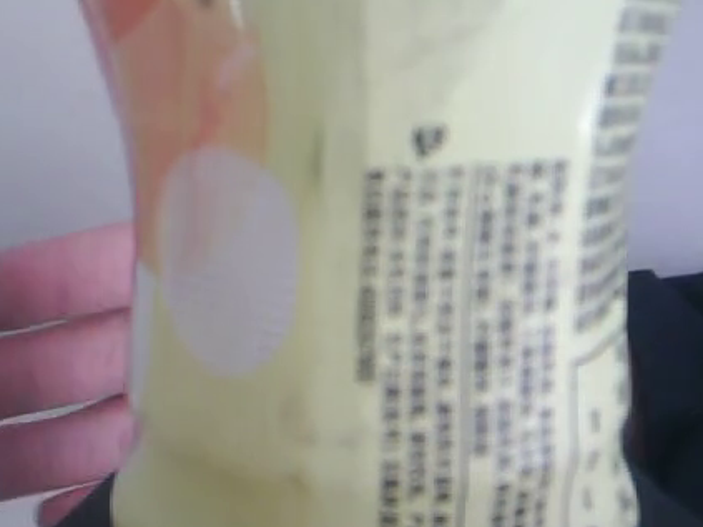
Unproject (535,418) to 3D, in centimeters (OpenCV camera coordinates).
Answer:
(1.6, 1.4, 7.3)

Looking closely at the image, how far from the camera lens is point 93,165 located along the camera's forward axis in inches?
11.83

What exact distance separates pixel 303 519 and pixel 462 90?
38 millimetres

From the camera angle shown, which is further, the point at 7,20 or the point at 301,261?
the point at 7,20

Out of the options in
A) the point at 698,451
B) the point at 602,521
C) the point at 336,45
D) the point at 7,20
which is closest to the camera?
the point at 336,45

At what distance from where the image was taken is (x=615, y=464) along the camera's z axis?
0.086m

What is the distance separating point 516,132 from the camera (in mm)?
65

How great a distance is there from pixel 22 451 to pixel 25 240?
138mm

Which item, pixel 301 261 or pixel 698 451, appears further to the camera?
pixel 698 451

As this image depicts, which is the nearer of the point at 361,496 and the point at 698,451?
the point at 361,496

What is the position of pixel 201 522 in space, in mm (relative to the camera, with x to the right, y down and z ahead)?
(-14, 24, 76)

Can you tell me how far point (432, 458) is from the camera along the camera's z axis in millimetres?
69

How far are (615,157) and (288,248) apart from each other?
0.100 feet

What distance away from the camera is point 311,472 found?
69 millimetres

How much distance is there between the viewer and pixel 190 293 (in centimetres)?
7.2

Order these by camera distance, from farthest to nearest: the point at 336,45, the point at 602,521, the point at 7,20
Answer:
the point at 7,20
the point at 602,521
the point at 336,45

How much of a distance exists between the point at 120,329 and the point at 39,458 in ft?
0.104

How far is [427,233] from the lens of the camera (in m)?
0.065

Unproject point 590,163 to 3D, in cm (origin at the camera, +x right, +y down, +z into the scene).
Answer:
(2.0, -0.9, 7.0)

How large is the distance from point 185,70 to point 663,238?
295 millimetres

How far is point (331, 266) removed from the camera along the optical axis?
2.59 inches

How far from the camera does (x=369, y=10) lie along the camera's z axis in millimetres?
60
